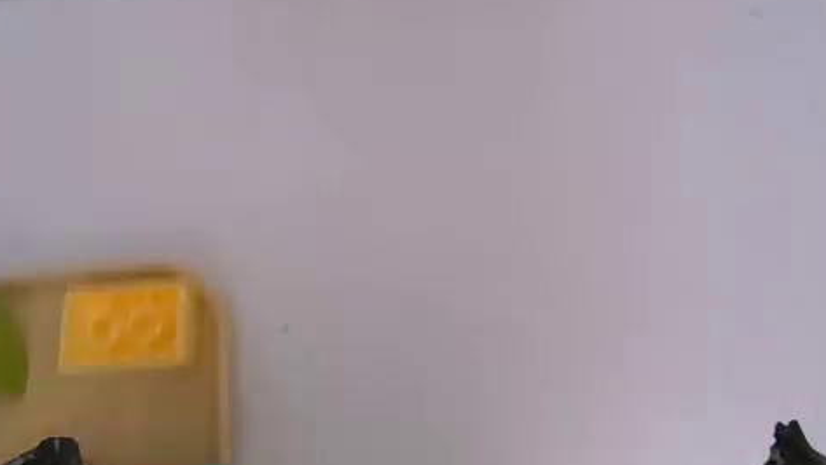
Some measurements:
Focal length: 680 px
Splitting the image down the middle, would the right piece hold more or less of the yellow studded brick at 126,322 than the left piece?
less
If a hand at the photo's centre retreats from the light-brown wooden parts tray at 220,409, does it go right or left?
right
